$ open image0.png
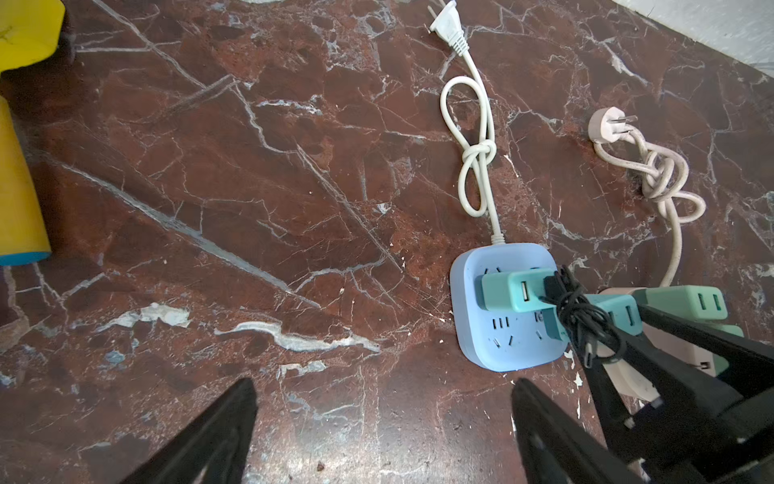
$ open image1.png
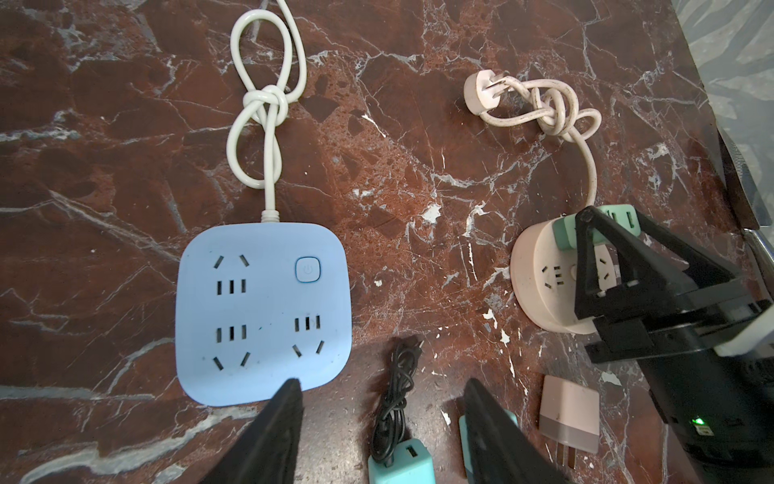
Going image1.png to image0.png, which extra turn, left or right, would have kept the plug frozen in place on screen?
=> Right.
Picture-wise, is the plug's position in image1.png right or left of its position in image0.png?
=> Left.
